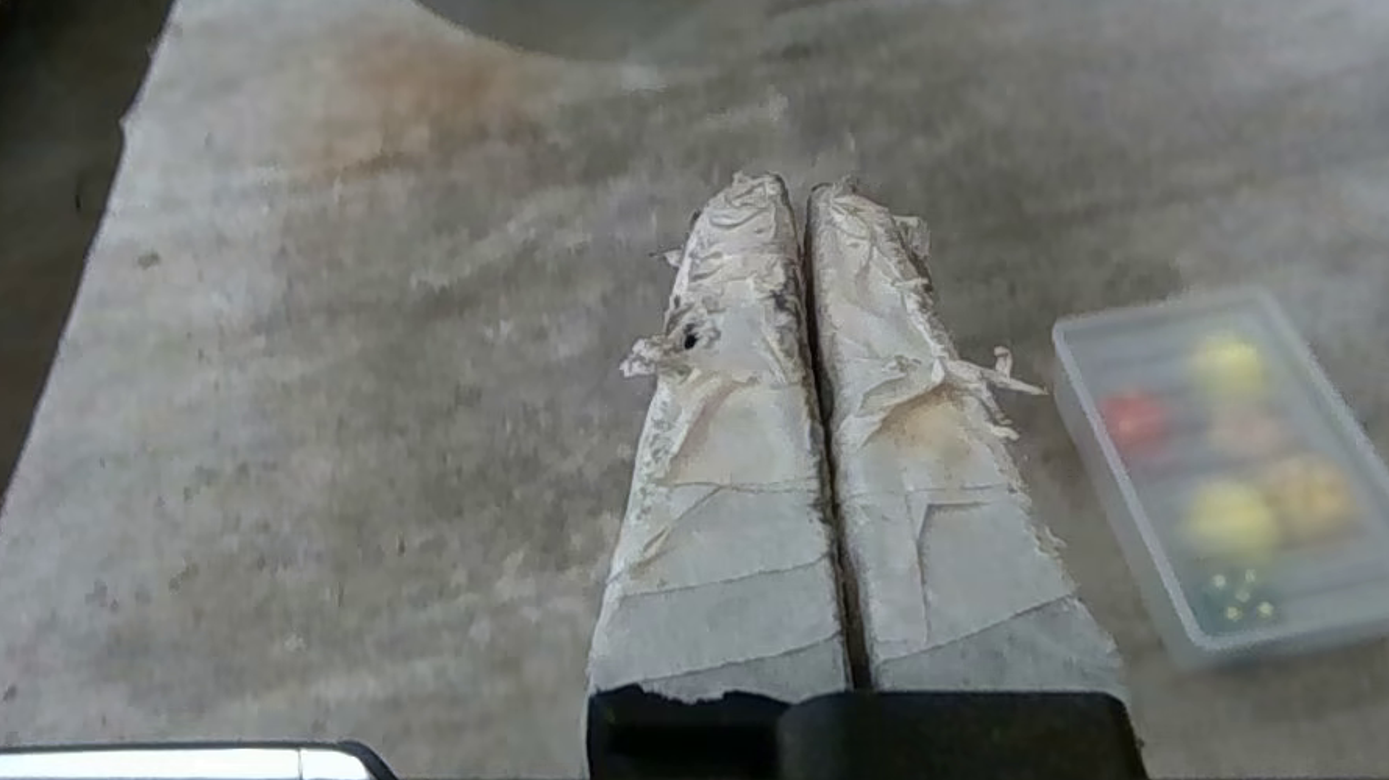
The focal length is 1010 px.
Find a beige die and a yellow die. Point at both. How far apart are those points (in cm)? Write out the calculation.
Beige die: at (1246, 432), depth: about 75.4 cm
Yellow die: at (1232, 518), depth: about 71.3 cm
Difference in the image plane: about 6.3 cm
Depth difference = 75.4 - 71.3 = 4.1 cm
Total distance = sqrt(difference in the image plane^2 + depth difference^2) = sqrt(6.3^2 + 4.1^2) = 7.5 cm
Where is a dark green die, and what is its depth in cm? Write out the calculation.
Position in the image: (1233, 599)
Edge pixels: (1192, 605), (1273, 593)
Span in the image = sqrt((1273 - 1192)^2 + (605 - 593)^2) = 82 px
Real span: about 5.5 cm
Distance = focal length * real span / span in the image = 1010 * 5.5 / 82 = 67.7 cm
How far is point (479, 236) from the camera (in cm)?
104.3
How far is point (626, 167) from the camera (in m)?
1.089
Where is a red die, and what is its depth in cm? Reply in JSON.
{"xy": [1138, 417], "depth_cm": 77.0}
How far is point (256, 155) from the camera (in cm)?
116.9
